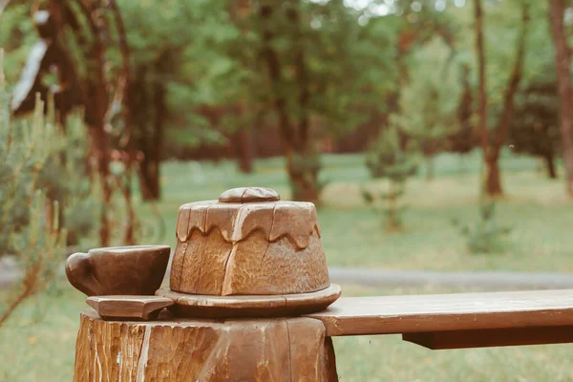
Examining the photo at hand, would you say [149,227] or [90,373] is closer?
[90,373]

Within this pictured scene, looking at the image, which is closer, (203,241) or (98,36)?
(203,241)

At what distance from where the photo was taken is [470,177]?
3000 centimetres

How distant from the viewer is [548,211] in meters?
14.8

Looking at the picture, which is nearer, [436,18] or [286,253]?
[286,253]

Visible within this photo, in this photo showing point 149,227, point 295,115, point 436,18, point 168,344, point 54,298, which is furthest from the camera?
point 436,18

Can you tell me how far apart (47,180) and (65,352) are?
8.55 feet

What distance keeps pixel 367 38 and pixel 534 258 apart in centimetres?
1011

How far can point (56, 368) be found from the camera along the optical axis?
4.18 metres

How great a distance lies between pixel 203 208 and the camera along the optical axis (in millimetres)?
2096

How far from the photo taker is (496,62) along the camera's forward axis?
18.6 metres

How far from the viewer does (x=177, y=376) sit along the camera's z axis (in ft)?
6.45

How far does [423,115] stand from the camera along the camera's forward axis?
28.5 meters

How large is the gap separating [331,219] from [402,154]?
3.15 meters

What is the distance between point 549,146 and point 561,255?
1759cm

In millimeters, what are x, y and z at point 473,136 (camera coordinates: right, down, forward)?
(8873, -2610, 30750)

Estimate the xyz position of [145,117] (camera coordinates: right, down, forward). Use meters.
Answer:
(-4.53, -2.35, 20.81)

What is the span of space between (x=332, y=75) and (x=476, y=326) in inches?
594

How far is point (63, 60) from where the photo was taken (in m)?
5.67

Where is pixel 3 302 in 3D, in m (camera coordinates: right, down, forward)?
(-2.65, 1.04, 6.07)

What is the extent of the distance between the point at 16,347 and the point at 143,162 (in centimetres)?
1621

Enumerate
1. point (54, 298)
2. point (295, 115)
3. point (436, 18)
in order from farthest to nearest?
1. point (436, 18)
2. point (295, 115)
3. point (54, 298)

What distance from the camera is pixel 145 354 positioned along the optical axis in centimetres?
197
